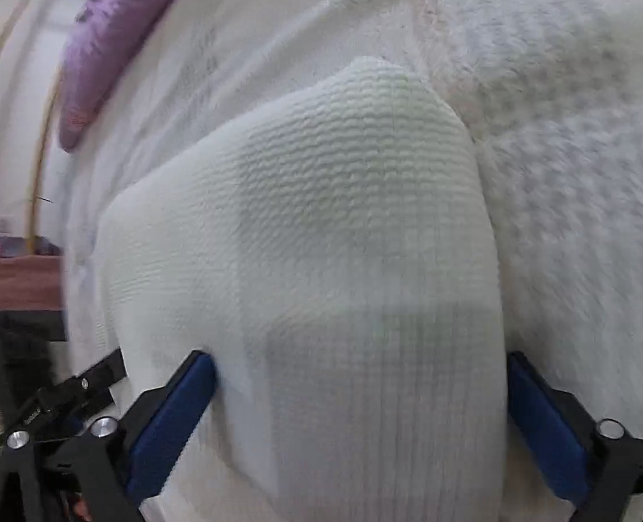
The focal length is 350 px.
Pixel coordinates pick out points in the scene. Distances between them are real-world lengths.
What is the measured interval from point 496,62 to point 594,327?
99mm

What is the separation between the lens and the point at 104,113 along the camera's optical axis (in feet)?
1.780

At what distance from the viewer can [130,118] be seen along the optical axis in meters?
0.411

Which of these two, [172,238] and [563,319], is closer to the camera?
[563,319]

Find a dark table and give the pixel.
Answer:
(3, 284)

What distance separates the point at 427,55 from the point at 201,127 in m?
0.193

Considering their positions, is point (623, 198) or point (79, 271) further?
point (79, 271)

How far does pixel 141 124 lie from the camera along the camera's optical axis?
0.372 meters

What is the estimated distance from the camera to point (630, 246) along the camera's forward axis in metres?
0.078

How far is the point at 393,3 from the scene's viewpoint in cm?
13.2

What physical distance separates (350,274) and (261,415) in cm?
5.8

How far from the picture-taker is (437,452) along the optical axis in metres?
0.080

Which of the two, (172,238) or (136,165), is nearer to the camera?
(172,238)

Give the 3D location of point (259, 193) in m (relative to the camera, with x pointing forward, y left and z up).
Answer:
(0.103, 0.019, 0.020)

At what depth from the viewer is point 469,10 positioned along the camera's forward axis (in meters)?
0.106

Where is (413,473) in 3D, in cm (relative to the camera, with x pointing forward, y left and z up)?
(8.1, -2.4, -5.8)

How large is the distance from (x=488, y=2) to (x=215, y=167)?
0.123 meters

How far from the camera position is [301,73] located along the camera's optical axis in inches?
6.65
